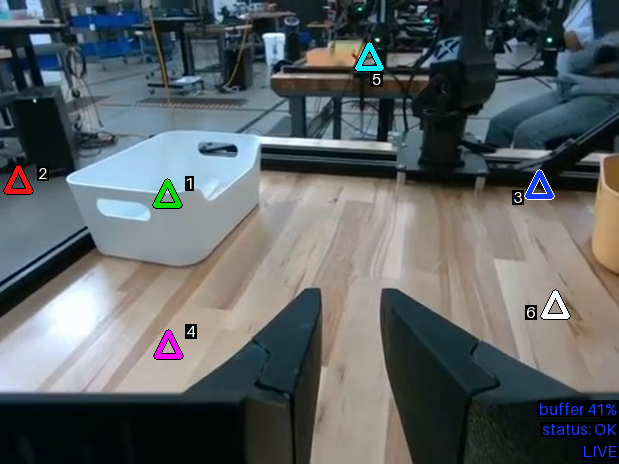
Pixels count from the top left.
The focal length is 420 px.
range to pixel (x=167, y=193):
37 centimeters
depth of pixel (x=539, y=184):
57 centimeters
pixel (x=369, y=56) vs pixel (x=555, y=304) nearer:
pixel (x=555, y=304)
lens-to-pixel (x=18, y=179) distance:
308 centimeters
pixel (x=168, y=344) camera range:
32 centimeters
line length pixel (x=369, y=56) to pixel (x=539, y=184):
144 centimeters
